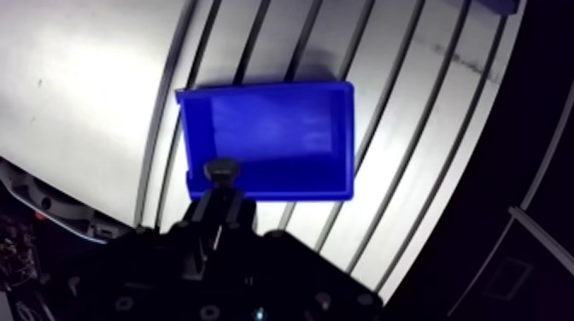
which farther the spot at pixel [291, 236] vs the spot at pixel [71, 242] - the spot at pixel [71, 242]
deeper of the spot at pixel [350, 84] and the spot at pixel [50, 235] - the spot at pixel [50, 235]
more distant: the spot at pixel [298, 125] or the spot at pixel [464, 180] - the spot at pixel [464, 180]
